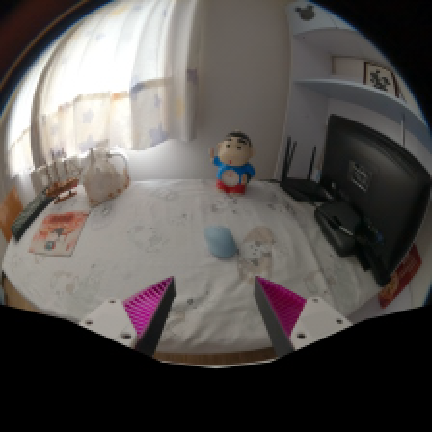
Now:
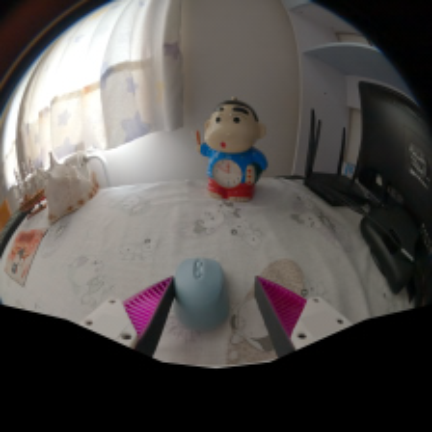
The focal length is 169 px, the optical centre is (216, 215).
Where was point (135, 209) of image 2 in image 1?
[169, 197]
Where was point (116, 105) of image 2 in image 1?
[146, 116]
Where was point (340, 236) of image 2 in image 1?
[299, 218]
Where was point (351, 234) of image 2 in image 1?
[308, 218]
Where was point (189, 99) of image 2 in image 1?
[201, 116]
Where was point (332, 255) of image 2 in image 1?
[291, 227]
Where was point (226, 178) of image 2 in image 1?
[229, 180]
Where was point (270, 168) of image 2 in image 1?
[257, 175]
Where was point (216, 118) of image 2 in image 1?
[227, 145]
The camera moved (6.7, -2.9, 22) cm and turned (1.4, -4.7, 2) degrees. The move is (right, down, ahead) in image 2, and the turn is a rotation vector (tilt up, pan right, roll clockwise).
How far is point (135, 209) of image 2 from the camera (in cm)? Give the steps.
Match in image 1: (169, 197)
Lens distortion: too large to triangulate
Estimated depth: about 35.0 cm
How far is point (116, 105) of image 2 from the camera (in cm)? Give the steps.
Match in image 1: (146, 116)
Lens distortion: too large to triangulate
Estimated depth: about 38.6 cm
